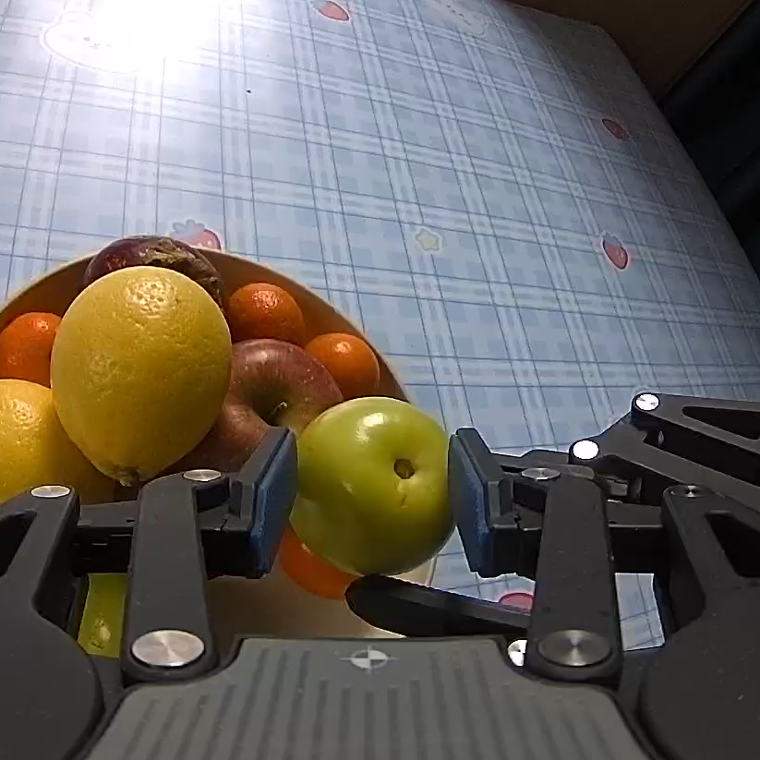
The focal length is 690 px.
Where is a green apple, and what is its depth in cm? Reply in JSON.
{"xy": [372, 483], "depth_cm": 14.2}
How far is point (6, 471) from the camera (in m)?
0.171
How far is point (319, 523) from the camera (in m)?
0.144
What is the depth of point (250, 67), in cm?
40.1
